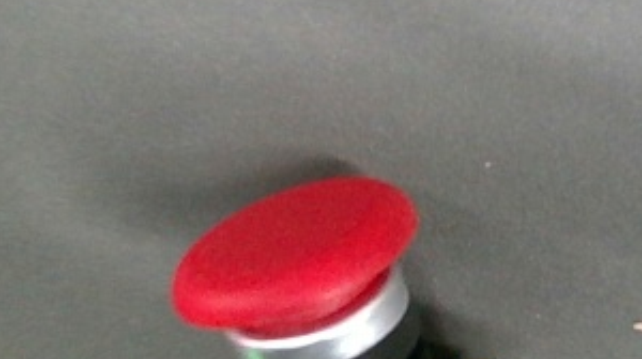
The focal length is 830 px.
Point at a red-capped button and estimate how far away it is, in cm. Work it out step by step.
Position in the image: (292, 261)
Edge pixels: (180, 313), (414, 207)
Size in the image = √((414 - 180)² + (313 - 207)²) = 257 px
Physical size ≈ 3.8 cm
Distance = focal length · physical size / size in the image = 830 · 3.8 / 257 = 12.3 cm
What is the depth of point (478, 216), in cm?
14.3
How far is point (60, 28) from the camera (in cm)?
13.2
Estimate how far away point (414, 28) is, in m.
0.133
